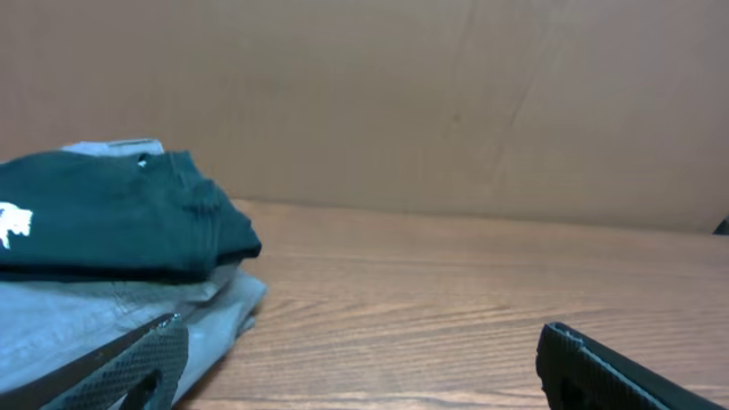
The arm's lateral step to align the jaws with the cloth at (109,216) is 186 millimetres to the left.
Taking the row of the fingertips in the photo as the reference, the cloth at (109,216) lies above it.
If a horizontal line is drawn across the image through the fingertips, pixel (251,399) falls below it.
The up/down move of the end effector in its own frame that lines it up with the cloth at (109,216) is 53 millimetres down.
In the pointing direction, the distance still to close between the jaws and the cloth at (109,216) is 165 millimetres.
